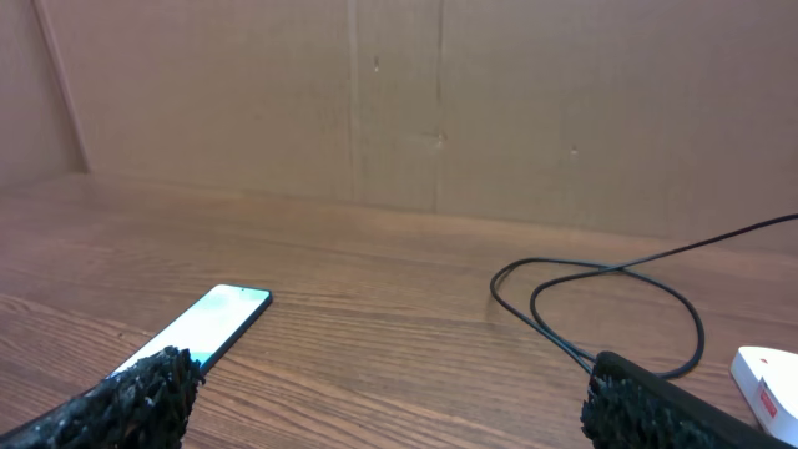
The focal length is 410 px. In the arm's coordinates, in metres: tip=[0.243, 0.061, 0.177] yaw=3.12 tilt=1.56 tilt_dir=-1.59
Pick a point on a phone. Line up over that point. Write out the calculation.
Phone: at (206, 329)
Where the gripper would land: below the picture
Gap right in the picture ≈ -0.188 m
Gap up in the picture ≈ 0.238 m
Picture right, in the arm's axes = (cos(yaw), sin(yaw)) = (cos(3.12), sin(3.12)) = (-1.000, 0.022)
Picture up, in the arm's axes = (-sin(yaw), cos(yaw)) = (-0.022, -1.000)
Move = gap right * picture right + gap up * picture up = -0.188 * (-1.000, 0.022) + 0.238 * (-0.022, -1.000) = (0.183, -0.242) m
New position = tip + move = (0.243, 0.061) + (0.183, -0.242) = (0.426, -0.181) m
Distance to move = sqrt(0.183^2 + (-0.242)^2) = 0.303 m
Lined up already (within 0.02 m)? 0.303 >= 0.02, so no
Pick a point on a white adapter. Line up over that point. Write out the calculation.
White adapter: at (763, 366)
Where the gripper would land: below the picture
Gap right in the picture ≈ 0.275 m
Gap up in the picture ≈ 0.161 m
Picture right, in the arm's axes = (cos(yaw), sin(yaw)) = (cos(3.12), sin(3.12)) = (-1.000, 0.022)
Picture up, in the arm's axes = (-sin(yaw), cos(yaw)) = (-0.022, -1.000)
Move = gap right * picture right + gap up * picture up = 0.275 * (-1.000, 0.022) + 0.161 * (-0.022, -1.000) = (-0.279, -0.155) m
New position = tip + move = (0.243, 0.061) + (-0.279, -0.155) = (-0.036, -0.094) m
Distance to move = sqrt((-0.279)^2 + (-0.155)^2) = 0.319 m
Lined up already (within 0.02 m)? 0.319 >= 0.02, so no
